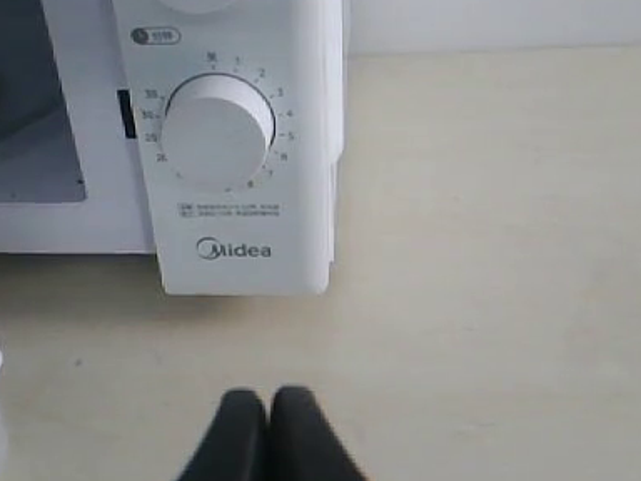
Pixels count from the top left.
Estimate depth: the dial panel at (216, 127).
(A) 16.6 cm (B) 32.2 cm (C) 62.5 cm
B

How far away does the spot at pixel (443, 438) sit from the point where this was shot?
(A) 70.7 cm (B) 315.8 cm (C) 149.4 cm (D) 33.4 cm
D

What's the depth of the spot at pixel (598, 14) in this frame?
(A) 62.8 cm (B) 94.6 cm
A

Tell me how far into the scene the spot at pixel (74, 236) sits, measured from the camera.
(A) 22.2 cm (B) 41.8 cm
B

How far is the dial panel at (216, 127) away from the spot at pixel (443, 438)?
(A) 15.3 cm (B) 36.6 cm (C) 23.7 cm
A

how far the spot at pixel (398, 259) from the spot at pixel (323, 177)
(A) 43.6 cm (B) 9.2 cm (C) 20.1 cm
B

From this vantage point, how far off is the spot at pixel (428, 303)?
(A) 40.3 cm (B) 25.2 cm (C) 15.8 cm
A

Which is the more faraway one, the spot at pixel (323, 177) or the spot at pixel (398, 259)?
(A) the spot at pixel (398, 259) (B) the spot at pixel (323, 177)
A

